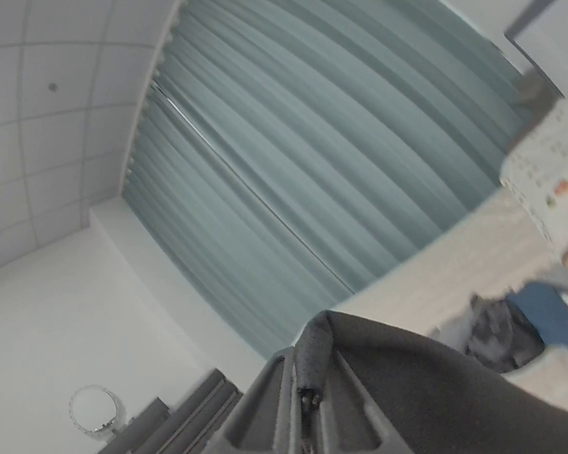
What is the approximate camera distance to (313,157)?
5.447ft

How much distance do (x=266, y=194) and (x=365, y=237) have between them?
784 millimetres

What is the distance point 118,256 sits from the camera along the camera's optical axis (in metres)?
2.793

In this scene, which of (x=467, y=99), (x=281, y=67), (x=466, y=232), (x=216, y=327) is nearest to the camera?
(x=466, y=232)

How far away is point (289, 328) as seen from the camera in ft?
8.018

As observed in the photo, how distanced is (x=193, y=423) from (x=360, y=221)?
7.872ft

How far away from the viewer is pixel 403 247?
1.588m

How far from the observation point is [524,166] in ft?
2.175

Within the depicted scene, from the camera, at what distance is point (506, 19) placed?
1.982ft

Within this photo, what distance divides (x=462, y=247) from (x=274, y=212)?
135.3 cm

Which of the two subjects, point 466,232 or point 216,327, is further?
point 216,327

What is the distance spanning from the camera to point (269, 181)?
1.899 metres

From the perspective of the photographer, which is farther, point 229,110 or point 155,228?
point 155,228

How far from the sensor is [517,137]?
0.980m

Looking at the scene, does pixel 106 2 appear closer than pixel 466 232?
No

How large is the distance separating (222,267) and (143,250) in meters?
1.099

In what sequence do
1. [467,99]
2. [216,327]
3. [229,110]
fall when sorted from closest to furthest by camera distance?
[467,99], [229,110], [216,327]

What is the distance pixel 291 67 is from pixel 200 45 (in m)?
0.845

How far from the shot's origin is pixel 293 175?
1780 mm

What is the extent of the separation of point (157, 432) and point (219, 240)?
74.10 inches

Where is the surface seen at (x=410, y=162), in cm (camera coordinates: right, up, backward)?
(71.6, 36.1, -137.1)

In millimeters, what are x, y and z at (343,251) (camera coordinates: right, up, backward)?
(416, -172, -1816)

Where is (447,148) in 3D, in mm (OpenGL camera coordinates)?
(883, 420, -1240)
